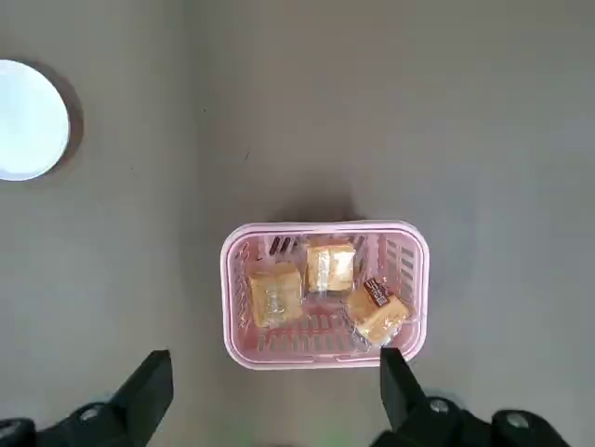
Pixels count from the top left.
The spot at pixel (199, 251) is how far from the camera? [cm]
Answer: approx. 61.3 cm
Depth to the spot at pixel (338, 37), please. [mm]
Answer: approx. 564 mm
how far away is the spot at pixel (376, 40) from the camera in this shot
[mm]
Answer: approx. 566 mm
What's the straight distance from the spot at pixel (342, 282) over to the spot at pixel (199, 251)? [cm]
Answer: approx. 25.0 cm
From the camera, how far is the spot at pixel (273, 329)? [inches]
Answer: approx. 21.5 in
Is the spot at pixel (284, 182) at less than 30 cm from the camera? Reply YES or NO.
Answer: NO
